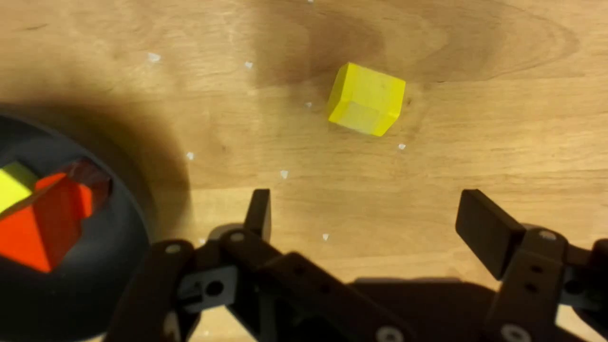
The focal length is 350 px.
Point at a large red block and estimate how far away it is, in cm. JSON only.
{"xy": [42, 227], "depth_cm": 20.5}
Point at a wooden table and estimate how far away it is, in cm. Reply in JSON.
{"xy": [380, 189], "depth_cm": 28.9}
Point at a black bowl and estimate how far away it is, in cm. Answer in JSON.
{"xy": [112, 257], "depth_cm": 28.0}
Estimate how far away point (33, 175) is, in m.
0.258
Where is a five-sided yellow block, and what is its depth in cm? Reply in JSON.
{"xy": [365, 99], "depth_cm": 22.0}
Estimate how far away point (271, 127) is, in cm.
26.1
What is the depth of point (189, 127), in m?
0.257
